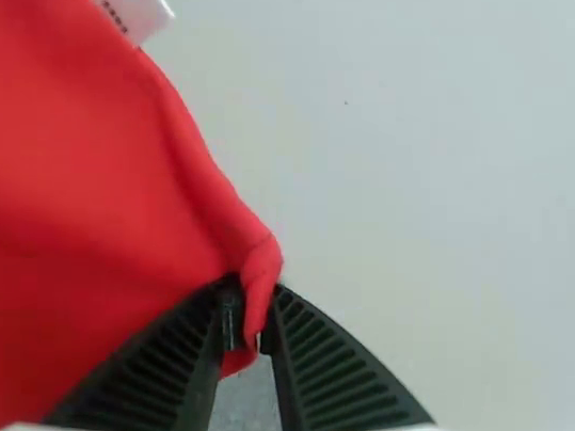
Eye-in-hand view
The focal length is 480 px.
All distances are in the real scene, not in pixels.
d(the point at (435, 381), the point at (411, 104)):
31.3cm
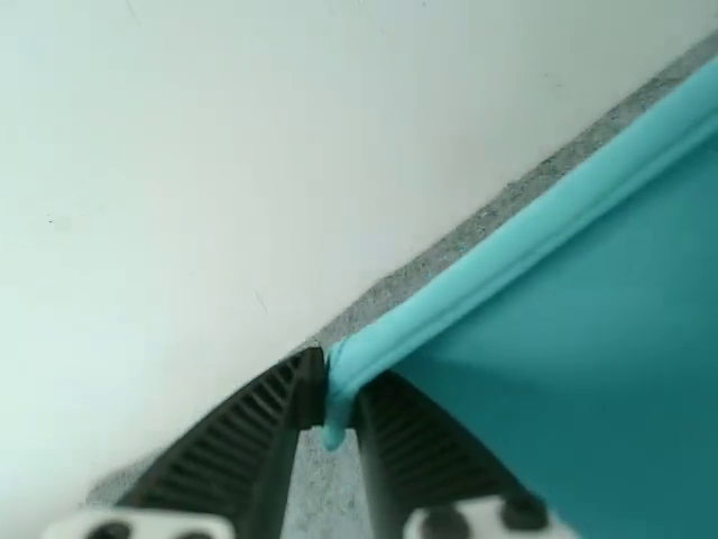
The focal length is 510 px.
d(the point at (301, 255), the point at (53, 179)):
16.0cm
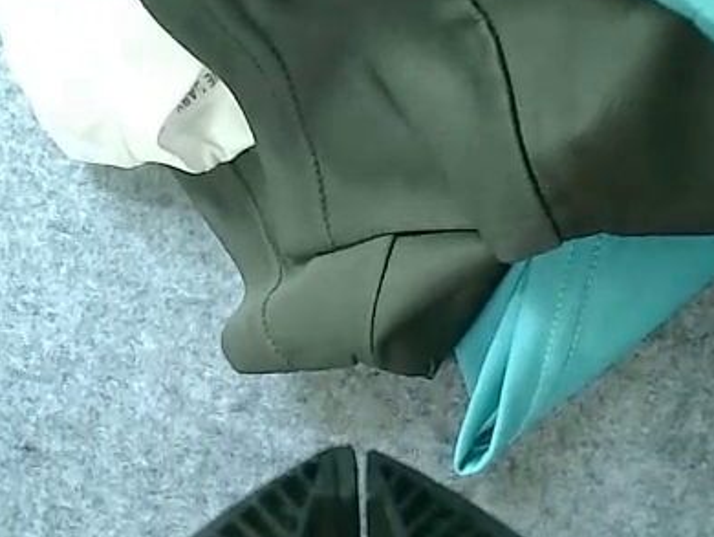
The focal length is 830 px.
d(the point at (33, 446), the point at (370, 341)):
13.5cm
